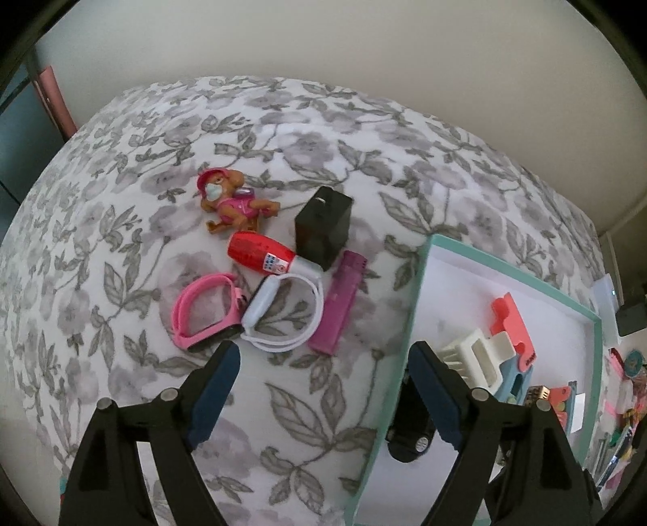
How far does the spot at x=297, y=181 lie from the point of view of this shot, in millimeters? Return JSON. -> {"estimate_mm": 231}
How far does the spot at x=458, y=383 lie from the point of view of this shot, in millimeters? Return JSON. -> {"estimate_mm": 76}
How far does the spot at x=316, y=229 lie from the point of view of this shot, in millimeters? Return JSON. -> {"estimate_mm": 155}
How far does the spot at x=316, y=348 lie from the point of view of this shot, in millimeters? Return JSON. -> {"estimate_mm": 167}
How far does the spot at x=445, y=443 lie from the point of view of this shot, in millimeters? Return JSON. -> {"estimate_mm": 144}
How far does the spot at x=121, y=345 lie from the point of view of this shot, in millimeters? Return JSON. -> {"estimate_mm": 160}
